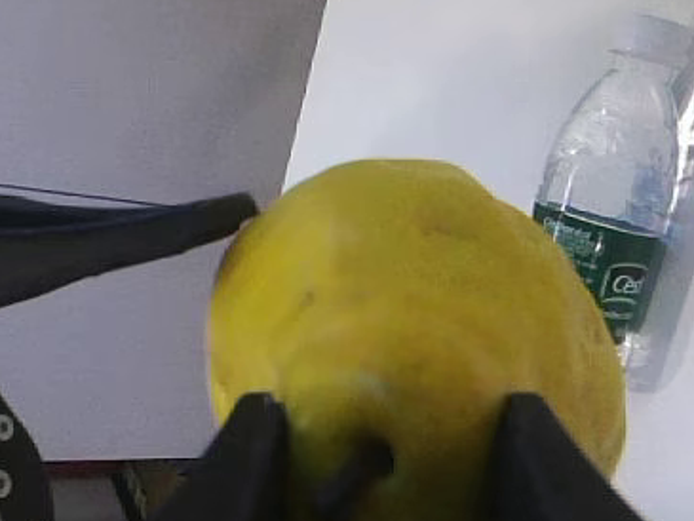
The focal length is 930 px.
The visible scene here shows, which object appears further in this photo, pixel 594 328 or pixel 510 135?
pixel 510 135

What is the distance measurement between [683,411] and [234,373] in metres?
0.342

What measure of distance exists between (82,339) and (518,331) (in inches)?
49.24

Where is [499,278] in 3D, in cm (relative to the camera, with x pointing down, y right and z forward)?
(0.3, 2.1, 13.1)

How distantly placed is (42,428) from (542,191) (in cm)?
106.6

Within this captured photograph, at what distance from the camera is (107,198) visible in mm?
1268

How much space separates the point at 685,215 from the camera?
17.13 inches

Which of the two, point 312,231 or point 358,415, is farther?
point 312,231

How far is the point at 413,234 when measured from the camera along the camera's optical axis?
0.131 meters

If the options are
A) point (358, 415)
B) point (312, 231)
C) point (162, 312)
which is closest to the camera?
point (358, 415)

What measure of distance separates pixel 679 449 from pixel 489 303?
34.0 cm

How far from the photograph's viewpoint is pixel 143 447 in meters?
1.420

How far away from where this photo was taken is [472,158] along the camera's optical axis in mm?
600

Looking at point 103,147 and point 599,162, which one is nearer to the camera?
point 599,162

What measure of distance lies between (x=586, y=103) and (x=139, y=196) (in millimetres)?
941

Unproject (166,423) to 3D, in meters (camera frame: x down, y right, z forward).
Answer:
(0.242, -0.268, 1.420)

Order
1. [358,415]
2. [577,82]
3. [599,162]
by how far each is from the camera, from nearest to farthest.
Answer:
[358,415] < [599,162] < [577,82]

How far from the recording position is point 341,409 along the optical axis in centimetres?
10.7

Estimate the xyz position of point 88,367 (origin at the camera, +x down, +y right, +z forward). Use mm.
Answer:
(149, -359, 1330)

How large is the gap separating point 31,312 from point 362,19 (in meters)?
0.713

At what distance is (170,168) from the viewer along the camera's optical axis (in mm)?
1291

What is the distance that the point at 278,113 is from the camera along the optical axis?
132.6 cm

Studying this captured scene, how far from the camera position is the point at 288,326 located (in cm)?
12.2
